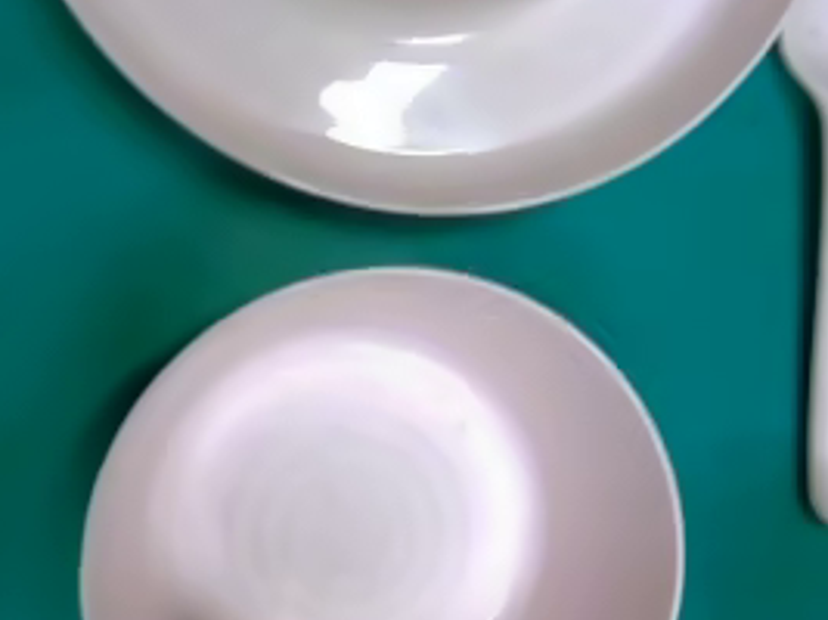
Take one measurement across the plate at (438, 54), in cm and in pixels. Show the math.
Real size ≈ 14.7 cm
Opposite edges: (97, 43), (770, 43)
Size in pixels = 770 - 97 = 673 px
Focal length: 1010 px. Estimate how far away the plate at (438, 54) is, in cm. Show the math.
Depth = focal length * real size / size in pixels = 1010 * 14.7 / 673 = 22.1 cm
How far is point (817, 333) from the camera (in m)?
0.246
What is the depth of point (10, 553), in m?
0.233
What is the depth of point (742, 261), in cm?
24.7
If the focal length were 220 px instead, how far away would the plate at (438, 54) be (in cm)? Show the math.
Depth = focal length * real size / size in pixels = 220 * 14.7 / 673 = 4.8 cm
